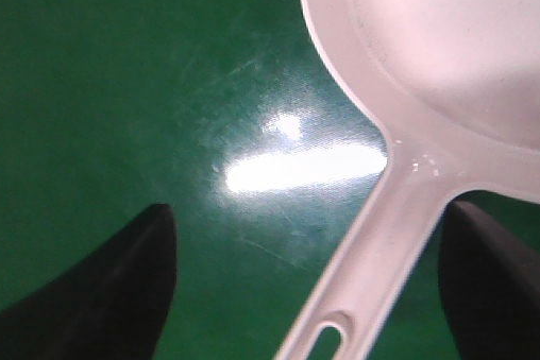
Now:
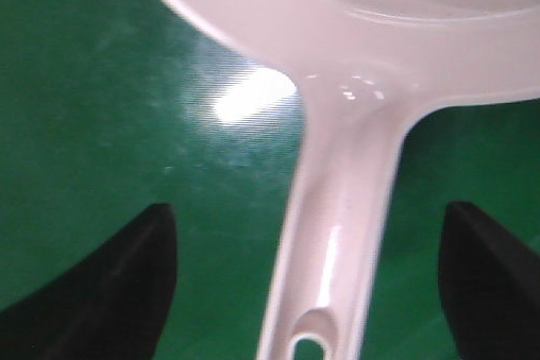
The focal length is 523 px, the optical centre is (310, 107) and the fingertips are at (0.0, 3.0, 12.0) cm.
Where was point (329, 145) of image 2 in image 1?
[394, 193]
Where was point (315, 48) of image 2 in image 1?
[405, 128]
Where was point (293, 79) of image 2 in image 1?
[389, 140]
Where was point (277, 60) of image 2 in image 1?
[382, 122]
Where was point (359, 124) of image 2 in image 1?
[419, 188]
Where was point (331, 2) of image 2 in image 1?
[421, 105]
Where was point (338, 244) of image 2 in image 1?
[374, 269]
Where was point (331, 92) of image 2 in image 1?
[405, 159]
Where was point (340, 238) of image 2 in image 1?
[378, 264]
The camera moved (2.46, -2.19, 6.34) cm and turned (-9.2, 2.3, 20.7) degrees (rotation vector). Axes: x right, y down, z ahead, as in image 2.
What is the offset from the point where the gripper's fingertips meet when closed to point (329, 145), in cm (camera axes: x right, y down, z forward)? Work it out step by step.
Same point in image 1: (394, 193)
Lens distortion: small
Without the rotation = (394, 193) rotated by (9.2, -2.3, -20.7) degrees = (382, 79)
Disparity in y = 79 - 145 = -66 px
Pixels from centre = 79 - 107 = -28 px
Depth = (focal length × move down - pixels from centre × move ahead) / disparity = (523 × (-2.19) - (-28) × 6.34) / (-66) = (-1145.37 - (-177.52)) / (-66) = -967.85 / (-66) = 14.7 cm
Right of the camera = (x - centre x) × depth / focal length = (329 - 310) × 14.7 / 523 = 0.5 cm
Down from the camera = (y - centre y) × depth / focal length = (145 - 107) × 14.7 / 523 = 1.1 cm
Offset = (right, down, depth) - fingertips = (0.5, 1.1, 14.7) - (0.0, 3.0, 12.0) = (0.5, -1.9, 2.7) cm
Between the fingers? no
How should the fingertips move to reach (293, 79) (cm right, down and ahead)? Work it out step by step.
Same point in image 1: (389, 140)
Lens distortion: small
Without the rotation = (389, 140) rotated by (9.2, -2.3, -20.7) degrees = (360, 31)
Disparity in x = 360 - 293 = 67 px
Pixels from centre = 360 - 310 = 50 px
Depth = (focal length × move right - pixels from centre × move ahead) / disparity = (523 × 2.46 - 50 × 6.34) / 67 = (1286.58 - 317) / 67 = 969.58 / 67 = 14.5 cm
Right of the camera = (x - centre x) × depth / focal length = (293 - 310) × 14.5 / 523 = -0.5 cm
Down from the camera = (y - centre y) × depth / focal length = (79 - 107) × 14.5 / 523 = -0.8 cm
Offset = (right, down, depth) - fingertips = (-0.5, -0.8, 14.5) - (0.0, 3.0, 12.0) = (-0.5, -3.8, 2.5) cm
Between the fingers? no
